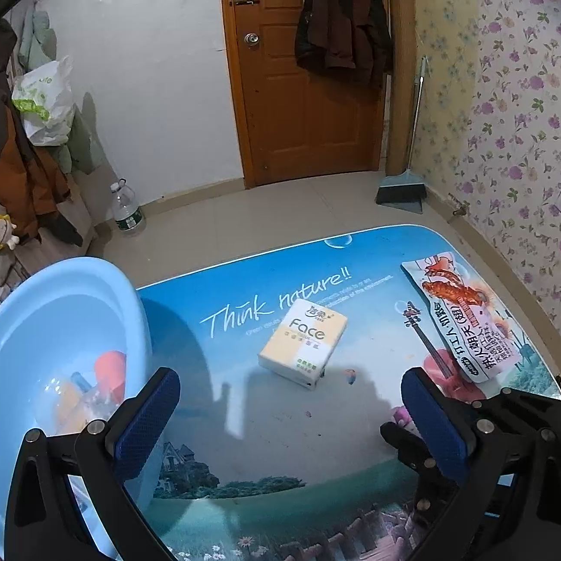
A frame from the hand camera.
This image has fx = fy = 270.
Question: Edge to edge, how wide is the square yellow-and-white Face tissue pack at 297,351, in inches?
Answer: 1.8 inches

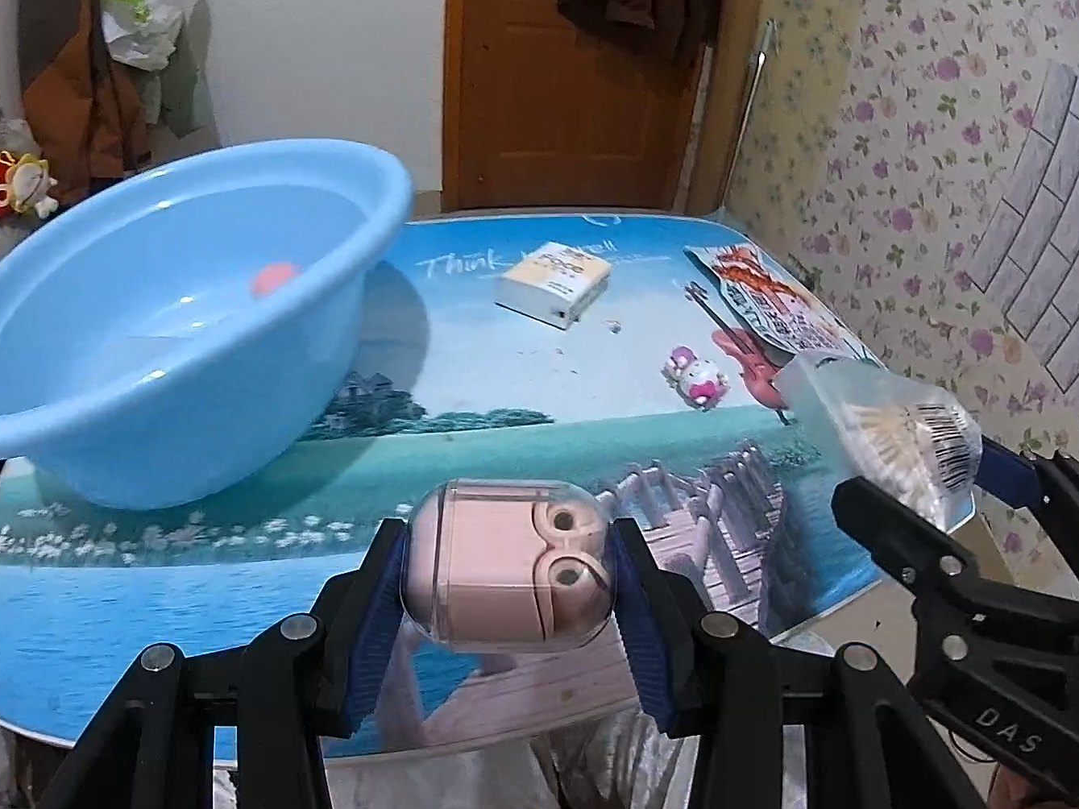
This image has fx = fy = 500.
Question: Edge to edge, how wide is the pink case at 508,564, in inches?
Answer: 1.7 inches

